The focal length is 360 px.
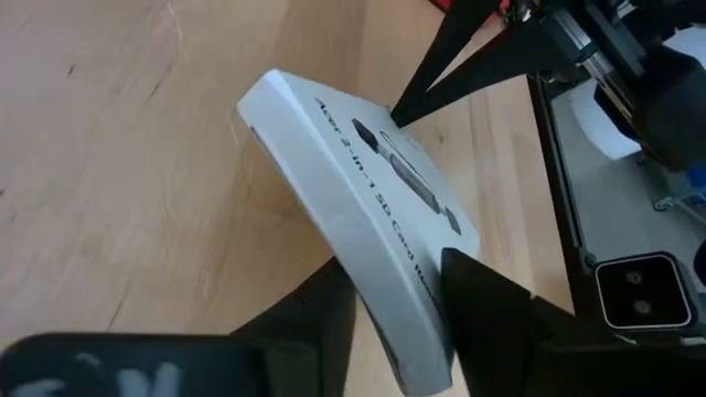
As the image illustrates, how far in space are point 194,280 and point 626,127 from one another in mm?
181

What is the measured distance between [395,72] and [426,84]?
0.062 m

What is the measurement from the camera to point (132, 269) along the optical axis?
0.355 feet

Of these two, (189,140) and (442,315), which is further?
(189,140)

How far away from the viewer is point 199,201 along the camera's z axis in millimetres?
127

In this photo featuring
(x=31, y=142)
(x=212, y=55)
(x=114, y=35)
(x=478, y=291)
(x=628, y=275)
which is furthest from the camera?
(x=628, y=275)

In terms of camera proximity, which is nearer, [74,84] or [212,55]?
[74,84]

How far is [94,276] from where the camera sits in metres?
0.102

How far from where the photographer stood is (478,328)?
76 millimetres

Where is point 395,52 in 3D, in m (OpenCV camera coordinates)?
(0.026, -0.098, 0.234)

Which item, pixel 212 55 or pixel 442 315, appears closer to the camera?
pixel 442 315

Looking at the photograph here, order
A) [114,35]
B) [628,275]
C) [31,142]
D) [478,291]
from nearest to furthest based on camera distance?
[478,291], [31,142], [114,35], [628,275]

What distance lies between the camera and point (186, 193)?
12.6 centimetres

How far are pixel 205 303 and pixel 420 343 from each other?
73 millimetres

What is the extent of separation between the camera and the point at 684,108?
13.0 cm

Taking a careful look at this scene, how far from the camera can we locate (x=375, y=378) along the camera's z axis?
139 mm

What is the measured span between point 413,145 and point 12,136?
15.6cm

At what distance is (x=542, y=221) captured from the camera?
0.261 metres

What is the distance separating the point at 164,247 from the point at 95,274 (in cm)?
2.0

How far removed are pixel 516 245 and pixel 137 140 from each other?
21.5cm

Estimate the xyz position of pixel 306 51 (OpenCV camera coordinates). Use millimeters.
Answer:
(-26, -79, 186)

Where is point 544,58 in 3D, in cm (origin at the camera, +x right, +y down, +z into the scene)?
(7.5, -5.7, 14.1)

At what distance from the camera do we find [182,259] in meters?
0.117
